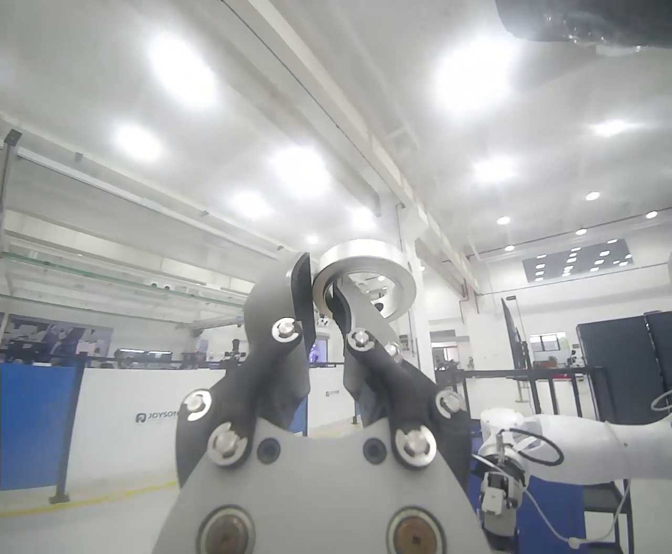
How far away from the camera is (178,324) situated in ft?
16.23

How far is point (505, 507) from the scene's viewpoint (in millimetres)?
315

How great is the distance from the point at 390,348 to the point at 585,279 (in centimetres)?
871.6

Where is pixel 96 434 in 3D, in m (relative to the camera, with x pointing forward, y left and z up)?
(2.134, 2.111, -1.445)

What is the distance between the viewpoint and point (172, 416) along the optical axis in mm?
2637

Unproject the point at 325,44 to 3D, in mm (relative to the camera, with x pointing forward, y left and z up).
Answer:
(3550, 10, 3458)

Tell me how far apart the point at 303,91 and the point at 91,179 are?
3.43 metres

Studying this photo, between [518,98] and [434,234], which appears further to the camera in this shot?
[434,234]

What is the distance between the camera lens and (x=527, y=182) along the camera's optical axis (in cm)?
512.1

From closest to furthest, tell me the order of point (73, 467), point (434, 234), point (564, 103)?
point (73, 467) → point (564, 103) → point (434, 234)

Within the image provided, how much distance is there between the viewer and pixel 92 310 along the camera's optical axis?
12.541ft

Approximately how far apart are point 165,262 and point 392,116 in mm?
5039

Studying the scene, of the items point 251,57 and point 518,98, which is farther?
point 518,98

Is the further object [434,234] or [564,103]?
[434,234]

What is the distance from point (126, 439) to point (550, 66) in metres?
7.22

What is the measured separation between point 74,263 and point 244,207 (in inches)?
114.58

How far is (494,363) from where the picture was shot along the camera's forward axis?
630.6 centimetres

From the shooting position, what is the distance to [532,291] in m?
6.65

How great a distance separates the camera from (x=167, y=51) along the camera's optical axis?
2.97 metres

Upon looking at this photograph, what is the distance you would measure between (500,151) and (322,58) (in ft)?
11.97

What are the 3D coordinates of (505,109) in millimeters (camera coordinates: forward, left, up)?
(3980, -3016, 2819)

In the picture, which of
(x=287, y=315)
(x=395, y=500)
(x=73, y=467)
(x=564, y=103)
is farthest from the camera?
(x=564, y=103)

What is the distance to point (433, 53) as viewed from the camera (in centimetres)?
351.0
